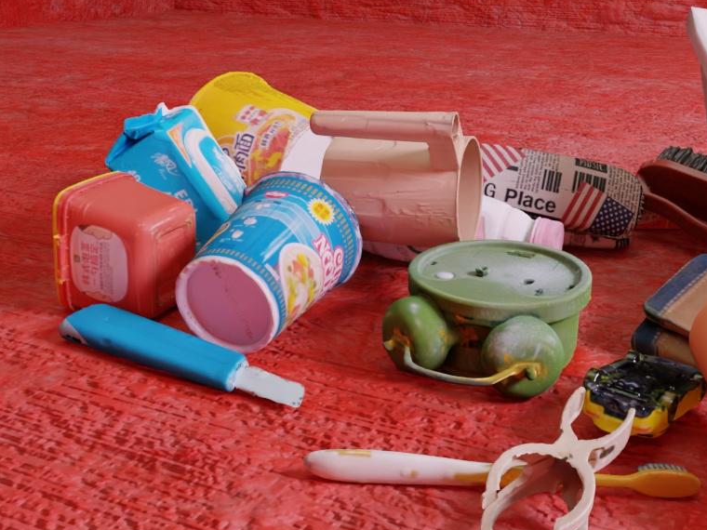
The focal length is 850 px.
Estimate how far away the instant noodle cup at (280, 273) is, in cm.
57.1
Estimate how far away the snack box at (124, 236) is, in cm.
59.7
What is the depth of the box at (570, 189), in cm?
73.3
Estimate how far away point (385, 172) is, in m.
0.570
